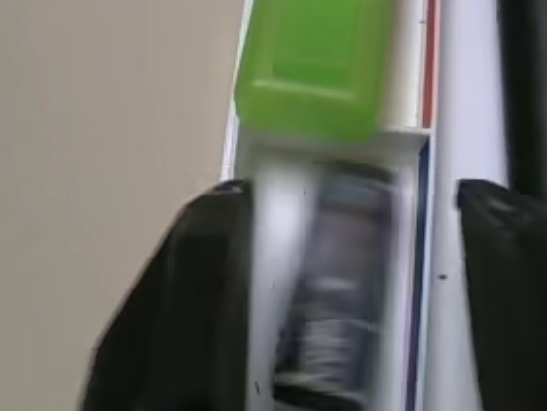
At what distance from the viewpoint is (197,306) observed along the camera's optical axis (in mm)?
93

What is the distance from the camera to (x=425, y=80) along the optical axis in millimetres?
150

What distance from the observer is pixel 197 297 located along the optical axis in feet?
0.309

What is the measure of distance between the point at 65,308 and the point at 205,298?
0.214 ft

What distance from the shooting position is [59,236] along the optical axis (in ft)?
0.504

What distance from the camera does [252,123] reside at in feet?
0.454

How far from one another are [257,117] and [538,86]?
5.5cm

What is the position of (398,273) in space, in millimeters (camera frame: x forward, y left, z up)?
(148, -24, -13)

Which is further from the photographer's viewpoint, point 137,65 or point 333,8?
point 137,65

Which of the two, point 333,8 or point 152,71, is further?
point 152,71

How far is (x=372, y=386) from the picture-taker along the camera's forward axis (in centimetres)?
14.2

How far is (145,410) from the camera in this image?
7.8 cm

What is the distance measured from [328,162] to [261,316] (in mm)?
33

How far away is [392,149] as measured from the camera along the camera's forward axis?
0.149 metres

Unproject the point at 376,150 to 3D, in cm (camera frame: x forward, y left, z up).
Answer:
(15.0, -2.0, 1.1)

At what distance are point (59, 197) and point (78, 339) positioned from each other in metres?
0.029

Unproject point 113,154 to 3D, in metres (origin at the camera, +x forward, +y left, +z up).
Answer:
(0.157, 0.033, 0.011)

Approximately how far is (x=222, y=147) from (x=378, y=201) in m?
0.034

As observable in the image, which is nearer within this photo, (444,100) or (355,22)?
(355,22)

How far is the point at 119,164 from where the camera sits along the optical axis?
15.7cm

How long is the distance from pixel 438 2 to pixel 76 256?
8.9 centimetres
